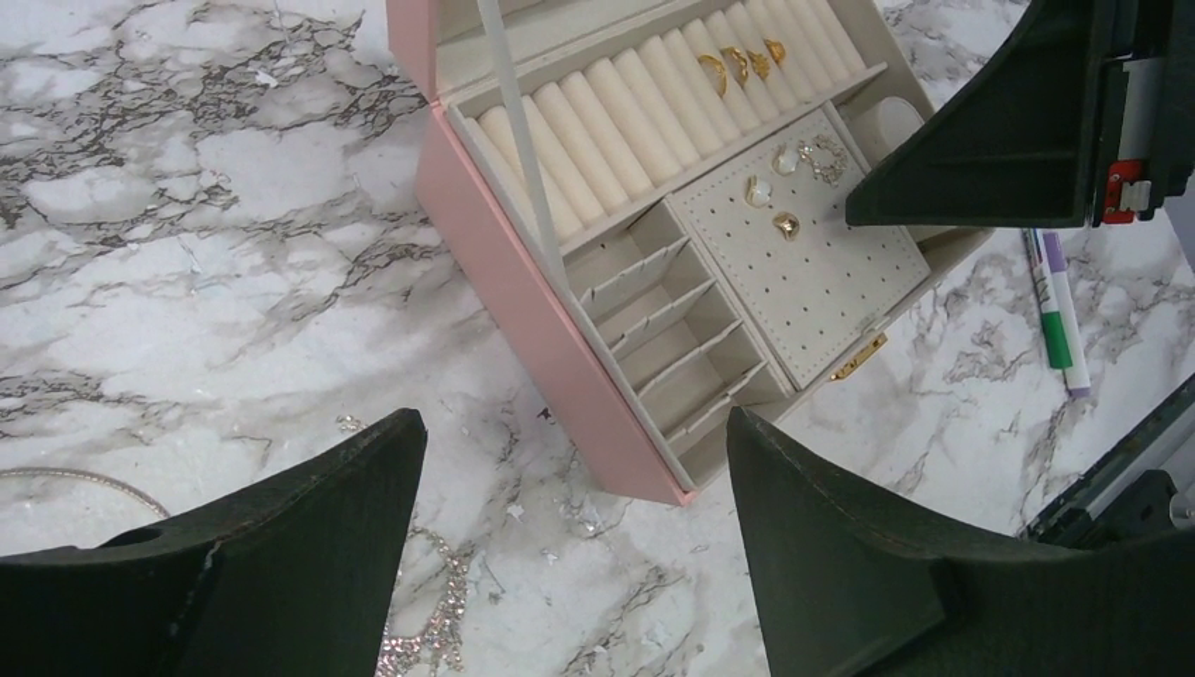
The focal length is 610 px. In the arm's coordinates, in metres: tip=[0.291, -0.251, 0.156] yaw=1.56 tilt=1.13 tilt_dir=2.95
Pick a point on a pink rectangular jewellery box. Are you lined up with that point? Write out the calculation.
Pink rectangular jewellery box: pixel (586, 306)
Spot straight below the gripper: (471, 451)
Offset right in the picture ~ 0.028 m
Offset up in the picture ~ 0.051 m
Picture right, in the arm's axes = (cos(yaw), sin(yaw)) = (cos(1.56), sin(1.56)) = (0.011, 1.000)
Picture up, in the arm's axes = (-sin(yaw), cos(yaw)) = (-1.000, 0.011)
Move = offset right * picture right + offset up * picture up = 0.028 * (0.011, 1.000) + 0.051 * (-1.000, 0.011) = (-0.051, 0.029) m
New position = tip + move = (0.291, -0.251) + (-0.051, 0.029) = (0.240, -0.222) m
Distance to move = sqrt((-0.051)**2 + 0.029**2) = 0.059 m
Lined up (within 0.02 m)? 0.059 >= 0.02, so no
